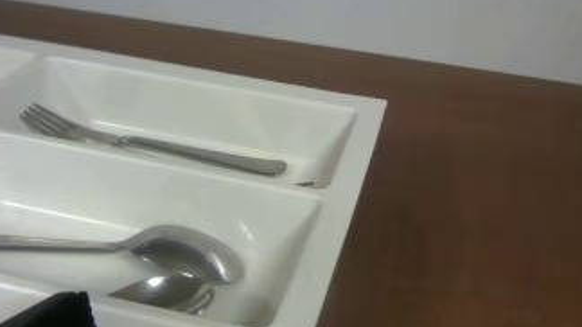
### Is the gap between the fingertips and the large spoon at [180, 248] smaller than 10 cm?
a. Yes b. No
b. No

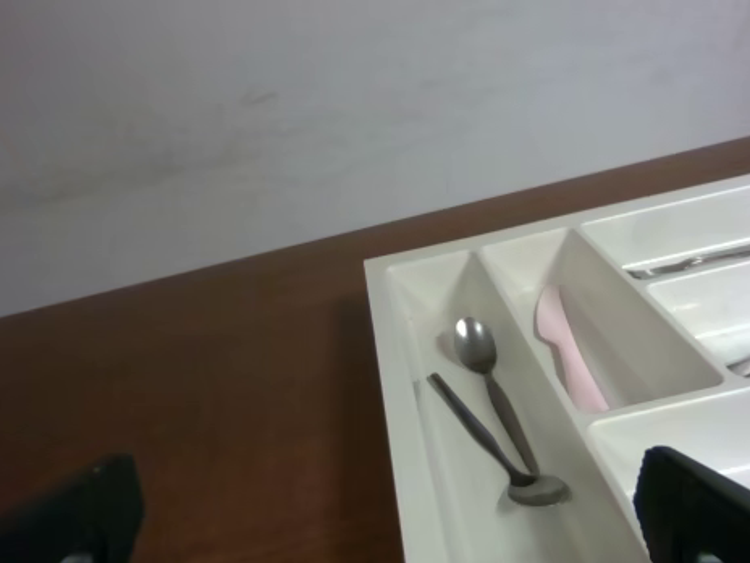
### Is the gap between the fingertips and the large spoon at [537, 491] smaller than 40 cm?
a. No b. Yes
b. Yes

